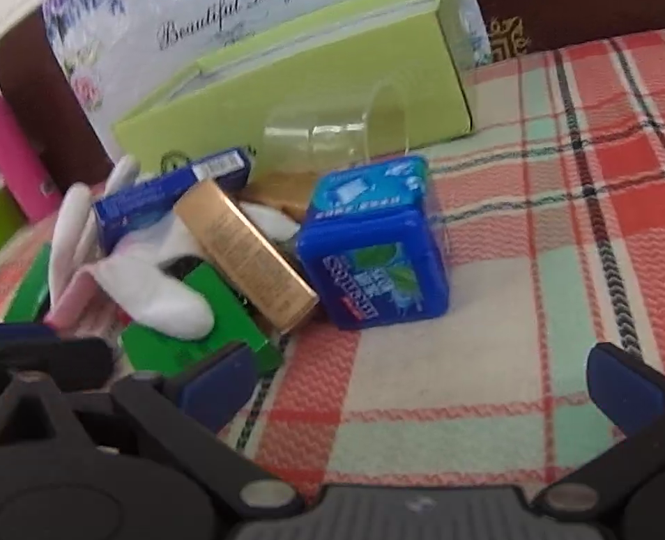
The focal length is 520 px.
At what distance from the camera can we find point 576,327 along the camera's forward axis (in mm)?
184

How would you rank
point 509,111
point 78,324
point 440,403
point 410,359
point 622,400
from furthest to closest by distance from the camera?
point 509,111
point 78,324
point 410,359
point 440,403
point 622,400

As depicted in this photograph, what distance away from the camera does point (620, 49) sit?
33.7 cm

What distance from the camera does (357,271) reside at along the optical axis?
212 millimetres

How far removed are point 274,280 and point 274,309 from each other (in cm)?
1.3

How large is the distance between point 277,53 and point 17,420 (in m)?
0.46

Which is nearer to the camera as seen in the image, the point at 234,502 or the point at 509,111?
the point at 234,502

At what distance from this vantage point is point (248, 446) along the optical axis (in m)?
0.20

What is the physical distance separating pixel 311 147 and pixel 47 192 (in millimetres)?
531

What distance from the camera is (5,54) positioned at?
581mm

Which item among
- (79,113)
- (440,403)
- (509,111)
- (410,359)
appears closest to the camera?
(440,403)

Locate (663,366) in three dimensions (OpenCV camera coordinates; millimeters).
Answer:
(114, 37, 153)

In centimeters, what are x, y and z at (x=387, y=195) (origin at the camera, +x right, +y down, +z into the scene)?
(2.2, -3.1, 21.0)

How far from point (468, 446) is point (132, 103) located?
554mm

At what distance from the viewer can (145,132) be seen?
1.266 feet

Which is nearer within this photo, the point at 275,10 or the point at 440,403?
the point at 440,403

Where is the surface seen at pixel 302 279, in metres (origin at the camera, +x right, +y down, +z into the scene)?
(-0.013, 0.004, 0.229)

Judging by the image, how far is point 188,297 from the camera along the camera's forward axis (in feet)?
0.74

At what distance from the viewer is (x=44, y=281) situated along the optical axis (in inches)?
11.59

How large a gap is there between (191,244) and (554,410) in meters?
0.18

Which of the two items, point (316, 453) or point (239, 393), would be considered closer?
point (239, 393)

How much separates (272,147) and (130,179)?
101 mm

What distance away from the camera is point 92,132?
0.61 meters
